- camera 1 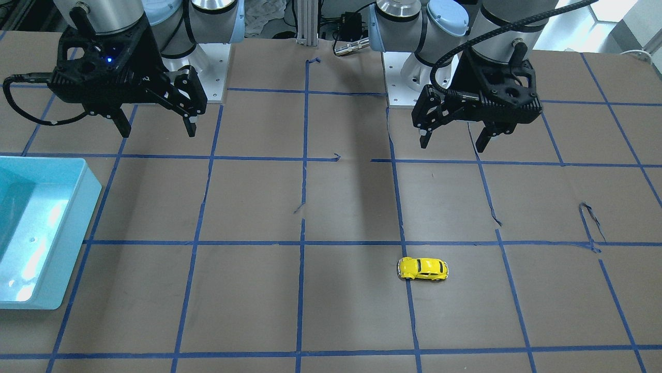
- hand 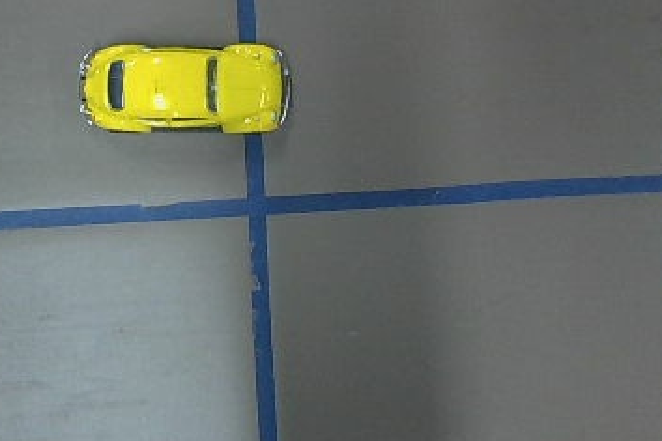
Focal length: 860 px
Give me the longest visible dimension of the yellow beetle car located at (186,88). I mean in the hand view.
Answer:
11.1 cm
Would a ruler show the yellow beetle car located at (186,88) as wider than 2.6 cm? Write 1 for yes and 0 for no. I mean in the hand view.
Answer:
1
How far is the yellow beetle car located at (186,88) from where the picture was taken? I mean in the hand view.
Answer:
44.8 cm
